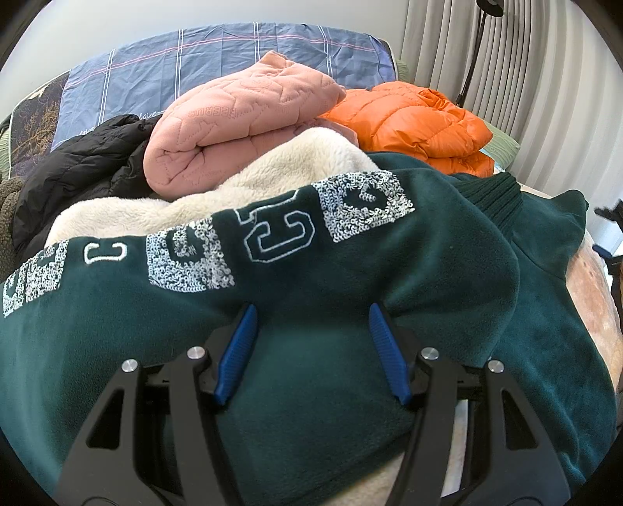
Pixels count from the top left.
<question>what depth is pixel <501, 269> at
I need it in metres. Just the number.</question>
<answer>0.091</answer>
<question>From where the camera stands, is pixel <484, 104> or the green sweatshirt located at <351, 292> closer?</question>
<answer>green sweatshirt located at <351, 292></answer>
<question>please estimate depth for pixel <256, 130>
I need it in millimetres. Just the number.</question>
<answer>193</answer>
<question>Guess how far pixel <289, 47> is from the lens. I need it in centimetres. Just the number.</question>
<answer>73.1</answer>
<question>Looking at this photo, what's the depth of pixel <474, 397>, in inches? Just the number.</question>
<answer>2.1</answer>
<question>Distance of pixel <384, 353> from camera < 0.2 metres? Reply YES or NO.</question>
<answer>YES</answer>
